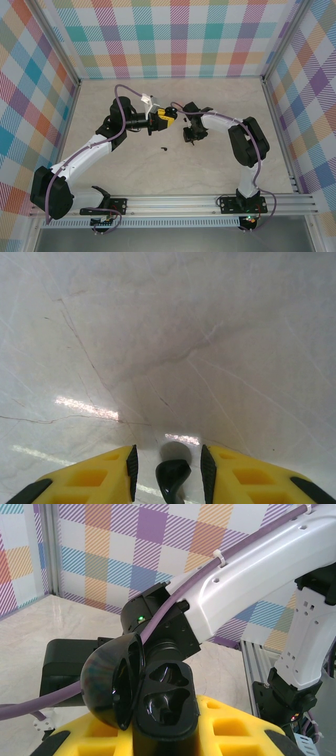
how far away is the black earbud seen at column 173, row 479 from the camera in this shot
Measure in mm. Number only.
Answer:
94
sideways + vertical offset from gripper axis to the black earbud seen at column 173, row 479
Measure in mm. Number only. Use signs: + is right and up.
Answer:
+2, -10
